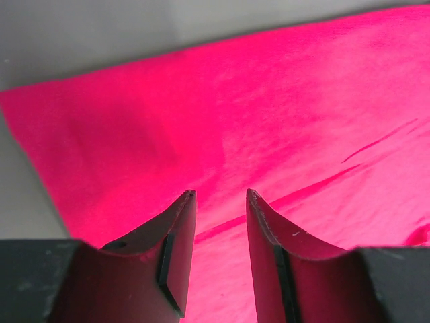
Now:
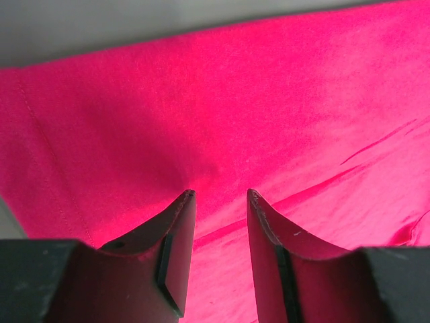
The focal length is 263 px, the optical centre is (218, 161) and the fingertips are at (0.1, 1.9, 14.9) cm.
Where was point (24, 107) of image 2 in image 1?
[63, 110]
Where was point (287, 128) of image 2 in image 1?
[286, 127]
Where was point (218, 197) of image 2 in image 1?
[224, 191]
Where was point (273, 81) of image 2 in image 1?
[269, 86]
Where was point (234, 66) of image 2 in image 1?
[233, 74]
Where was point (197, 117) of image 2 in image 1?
[202, 118]
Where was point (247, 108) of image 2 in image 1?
[247, 110]
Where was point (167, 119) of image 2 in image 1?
[176, 120]
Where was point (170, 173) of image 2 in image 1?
[179, 169]
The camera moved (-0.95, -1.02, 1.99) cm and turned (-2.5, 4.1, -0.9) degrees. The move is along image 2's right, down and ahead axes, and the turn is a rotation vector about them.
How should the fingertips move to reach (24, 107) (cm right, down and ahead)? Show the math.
Same point in image 1: (63, 110)
Lens distortion: small
Without the rotation = (63, 110) rotated by (2.5, -4.1, 0.9) degrees = (36, 93)
Disparity in y = 93 - 107 = -14 px
Pixels from centre = 93 - 161 = -68 px
Depth = (focal length * move down - pixels from centre * move ahead) / disparity = (263 * (-1.02) - (-68) * 1.99) / (-14) = (-268.26 - (-135.32)) / (-14) = -132.94 / (-14) = 9.5 cm
Right of the camera = (x - centre x) * depth / focal length = (24 - 218) * 9.5 / 263 = -7.0 cm
Down from the camera = (y - centre y) * depth / focal length = (107 - 161) * 9.5 / 263 = -2.0 cm
Offset = (right, down, depth) - fingertips = (-7.0, -2.0, 9.5) - (0.1, 1.9, 14.9) = (-7.1, -3.9, -5.4) cm
Would closing now pinch that exact spot? no
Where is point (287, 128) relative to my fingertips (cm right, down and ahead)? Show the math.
Same point in image 1: (286, 127)
Lens distortion: small
Without the rotation = (286, 127) rotated by (2.5, -4.1, 0.9) degrees = (267, 117)
Disparity in x = 267 - 287 = -20 px
Pixels from centre = 267 - 218 = 49 px
Depth = (focal length * move right - pixels from centre * move ahead) / disparity = (263 * (-0.95) - 49 * 1.99) / (-20) = (-249.85 - 97.51) / (-20) = -347.36 / (-20) = 17.4 cm
Right of the camera = (x - centre x) * depth / focal length = (287 - 218) * 17.4 / 263 = 4.6 cm
Down from the camera = (y - centre y) * depth / focal length = (128 - 161) * 17.4 / 263 = -2.2 cm
Offset = (right, down, depth) - fingertips = (4.6, -2.2, 17.4) - (0.1, 1.9, 14.9) = (4.5, -4.1, 2.5) cm
Would closing now pinch that exact spot? no
